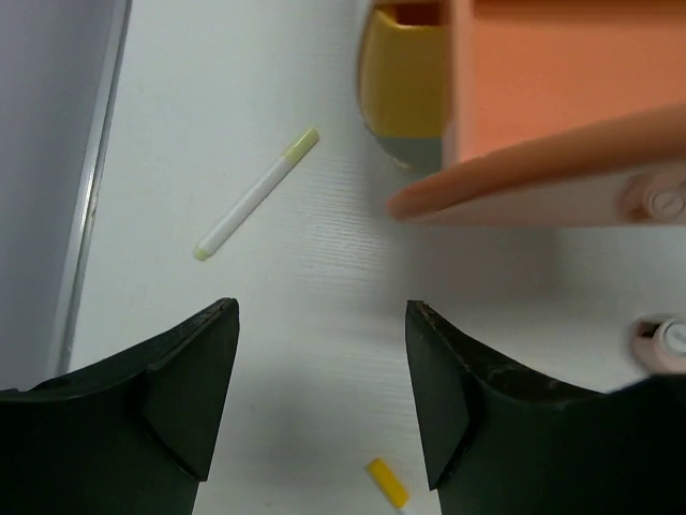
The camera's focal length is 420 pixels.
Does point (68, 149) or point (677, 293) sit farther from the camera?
Point (68, 149).
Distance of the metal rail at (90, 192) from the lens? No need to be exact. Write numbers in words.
Thirteen inches.
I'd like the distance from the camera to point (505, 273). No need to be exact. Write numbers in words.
Eleven inches.
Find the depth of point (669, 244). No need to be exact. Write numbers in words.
Eleven inches.
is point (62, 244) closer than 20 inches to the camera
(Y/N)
Y.
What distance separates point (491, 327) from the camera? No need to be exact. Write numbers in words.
Eleven inches.
